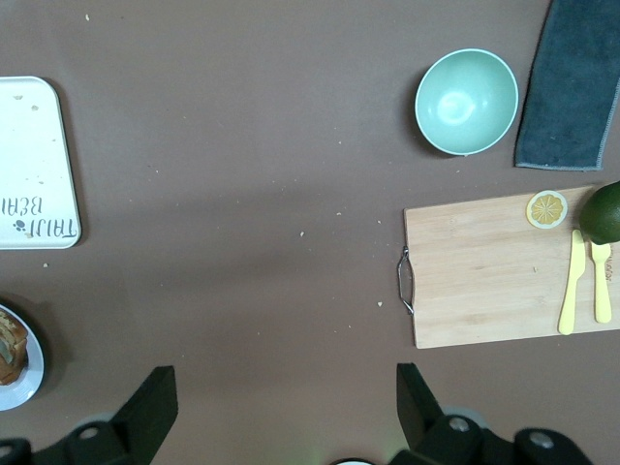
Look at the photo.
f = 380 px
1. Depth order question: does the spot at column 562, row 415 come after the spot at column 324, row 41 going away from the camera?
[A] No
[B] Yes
[B]
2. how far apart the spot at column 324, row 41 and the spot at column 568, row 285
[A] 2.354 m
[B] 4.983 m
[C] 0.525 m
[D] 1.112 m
[C]
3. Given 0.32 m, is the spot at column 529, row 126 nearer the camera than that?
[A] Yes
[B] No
[B]
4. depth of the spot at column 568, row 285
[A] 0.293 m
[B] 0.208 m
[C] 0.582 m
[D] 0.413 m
[C]
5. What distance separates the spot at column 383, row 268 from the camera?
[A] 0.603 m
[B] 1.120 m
[A]
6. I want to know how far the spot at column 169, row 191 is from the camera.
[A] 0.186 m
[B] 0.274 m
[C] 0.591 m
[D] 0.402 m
[C]
